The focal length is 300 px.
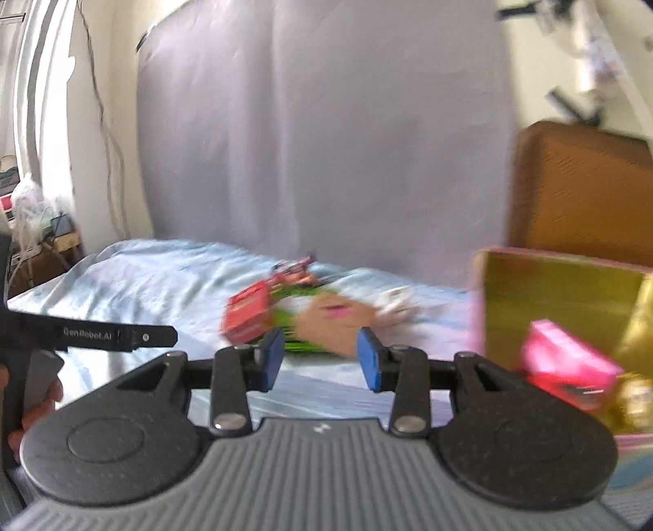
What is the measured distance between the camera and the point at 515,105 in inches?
11.68

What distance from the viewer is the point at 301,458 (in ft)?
0.15

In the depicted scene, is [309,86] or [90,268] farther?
[90,268]

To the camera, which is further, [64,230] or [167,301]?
[64,230]

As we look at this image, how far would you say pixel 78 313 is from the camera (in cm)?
34.2

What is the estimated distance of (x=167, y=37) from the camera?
1.558 ft

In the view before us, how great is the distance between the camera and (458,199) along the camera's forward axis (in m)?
0.38

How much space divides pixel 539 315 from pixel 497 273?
0.08 m

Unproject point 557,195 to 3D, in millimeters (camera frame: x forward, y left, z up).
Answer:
(296, -300, 88)

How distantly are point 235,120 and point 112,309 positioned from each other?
1.244 ft

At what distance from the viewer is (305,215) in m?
0.50

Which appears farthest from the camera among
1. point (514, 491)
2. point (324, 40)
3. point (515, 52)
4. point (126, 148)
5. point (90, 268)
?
point (126, 148)

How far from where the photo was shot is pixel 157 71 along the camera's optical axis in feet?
1.72

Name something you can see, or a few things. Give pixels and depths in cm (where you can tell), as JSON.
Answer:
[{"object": "pink tin", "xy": [480, 311]}, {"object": "grey cloth backdrop", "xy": [326, 143], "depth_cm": 43.5}, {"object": "tan box", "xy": [331, 323], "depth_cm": 27.0}, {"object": "pink packet", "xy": [567, 364], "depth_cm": 18.1}, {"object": "red box", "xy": [249, 312], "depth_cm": 30.5}, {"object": "brown case", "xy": [580, 191]}]

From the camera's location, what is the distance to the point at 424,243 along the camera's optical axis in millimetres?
423

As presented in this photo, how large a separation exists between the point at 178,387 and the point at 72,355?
12.84 inches

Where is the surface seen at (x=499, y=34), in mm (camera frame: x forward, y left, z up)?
(265, -236, 308)

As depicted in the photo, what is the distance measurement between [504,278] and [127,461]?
424 millimetres
